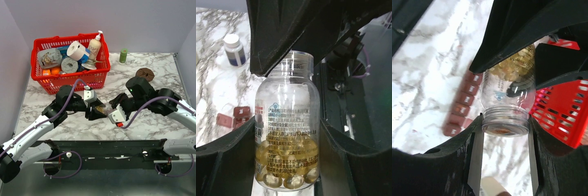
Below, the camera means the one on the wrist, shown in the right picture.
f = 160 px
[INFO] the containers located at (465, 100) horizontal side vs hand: left
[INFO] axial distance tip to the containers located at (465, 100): 17.1 cm
